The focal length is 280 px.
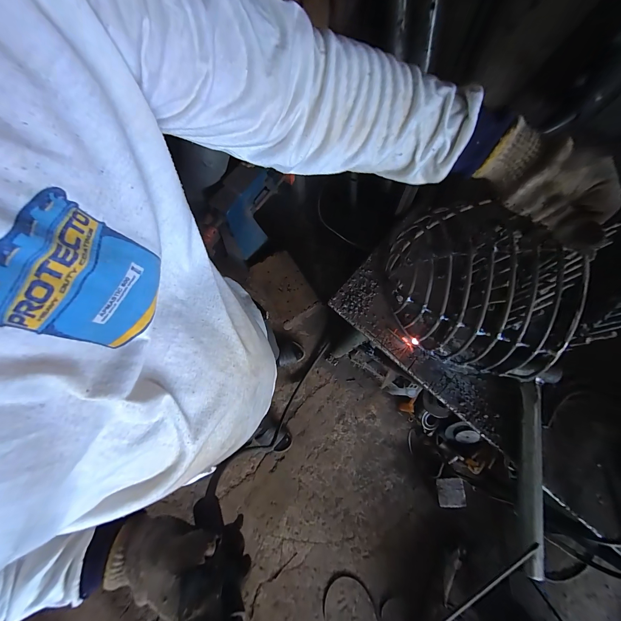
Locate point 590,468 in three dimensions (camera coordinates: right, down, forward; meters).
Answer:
(0.361, 0.204, 0.358)

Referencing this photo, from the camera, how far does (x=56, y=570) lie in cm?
26.5

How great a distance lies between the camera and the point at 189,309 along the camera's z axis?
0.255 metres

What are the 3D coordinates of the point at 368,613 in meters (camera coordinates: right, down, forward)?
(0.214, 1.120, 1.025)

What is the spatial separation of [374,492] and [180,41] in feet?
4.453

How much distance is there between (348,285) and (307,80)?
237mm

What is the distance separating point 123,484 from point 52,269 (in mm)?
209

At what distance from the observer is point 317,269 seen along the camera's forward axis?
4.241ft

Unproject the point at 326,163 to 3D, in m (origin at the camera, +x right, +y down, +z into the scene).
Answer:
(0.016, -0.154, 0.291)

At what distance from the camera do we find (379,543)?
1.067 m

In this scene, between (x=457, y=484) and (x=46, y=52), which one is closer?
(x=46, y=52)

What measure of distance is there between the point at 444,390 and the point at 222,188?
37.58 inches

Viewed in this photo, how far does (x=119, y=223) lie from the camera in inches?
6.60

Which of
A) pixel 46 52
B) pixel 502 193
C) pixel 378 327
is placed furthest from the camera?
pixel 378 327

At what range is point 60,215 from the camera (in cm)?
13.9

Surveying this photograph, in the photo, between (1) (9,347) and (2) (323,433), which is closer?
(1) (9,347)

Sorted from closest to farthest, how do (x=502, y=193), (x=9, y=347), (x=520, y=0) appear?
(x=9, y=347) → (x=502, y=193) → (x=520, y=0)

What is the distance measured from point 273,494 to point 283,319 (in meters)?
0.714

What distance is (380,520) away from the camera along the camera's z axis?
43.00 inches

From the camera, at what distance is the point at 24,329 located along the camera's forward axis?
0.137 meters

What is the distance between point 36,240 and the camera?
0.128 metres

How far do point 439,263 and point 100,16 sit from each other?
40.3 centimetres
